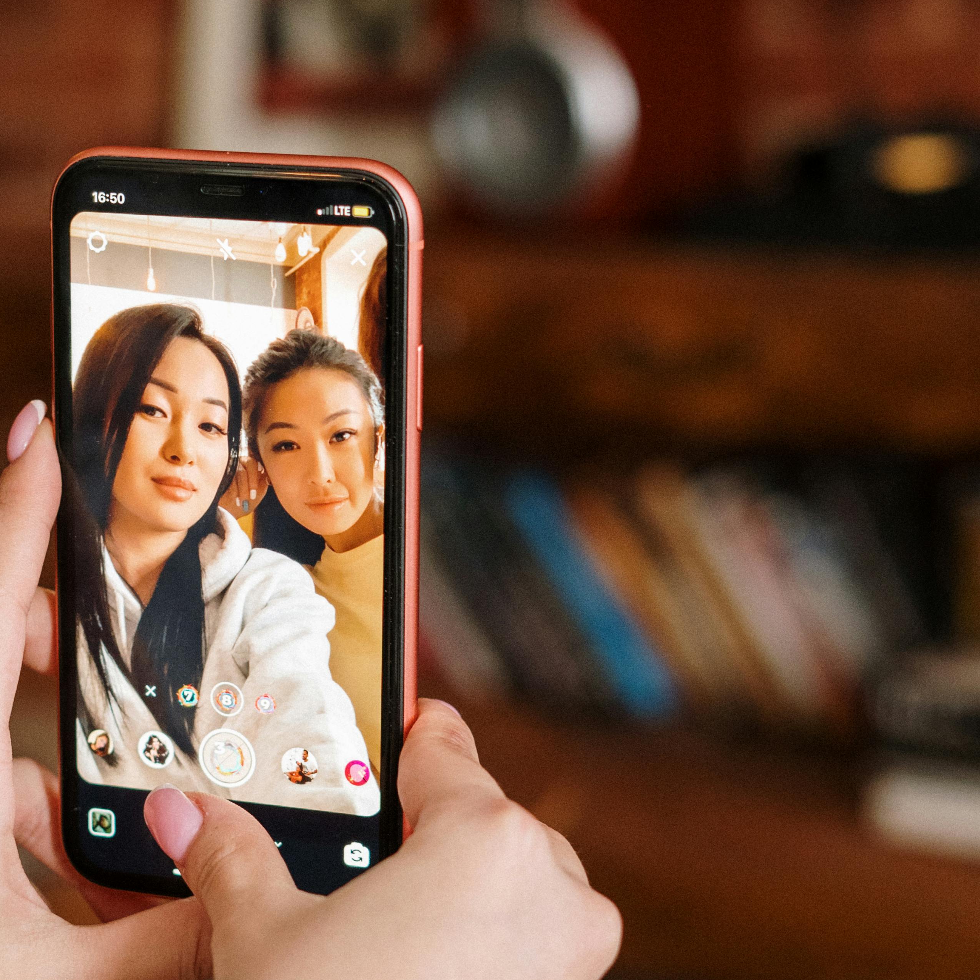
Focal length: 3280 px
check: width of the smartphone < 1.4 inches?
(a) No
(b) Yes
a
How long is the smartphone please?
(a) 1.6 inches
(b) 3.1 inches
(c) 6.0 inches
c
